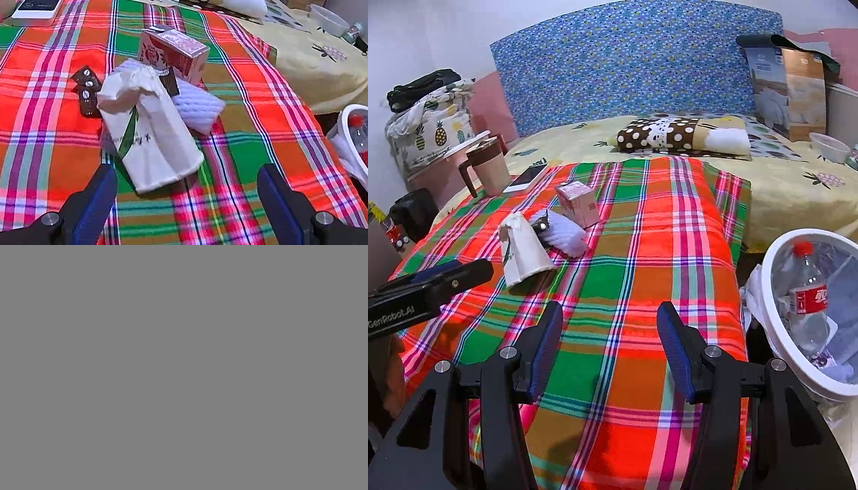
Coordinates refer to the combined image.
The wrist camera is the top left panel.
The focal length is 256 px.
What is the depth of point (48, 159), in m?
0.175
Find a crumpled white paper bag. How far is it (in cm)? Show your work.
Location: (149, 129)
Endpoints: (111, 140), (176, 109)
Size in pixels = sqrt((176 - 111)^2 + (140 - 109)^2) = 72 px
Actual size ≈ 5.4 cm
Distance = focal length * actual size / size in pixels = 256 * 5.4 / 72 = 19.2 cm
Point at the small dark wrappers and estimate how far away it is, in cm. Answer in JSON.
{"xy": [86, 86], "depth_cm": 22.9}
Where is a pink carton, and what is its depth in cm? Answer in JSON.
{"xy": [174, 55], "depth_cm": 26.1}
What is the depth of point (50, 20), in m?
0.318
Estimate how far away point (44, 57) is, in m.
0.260
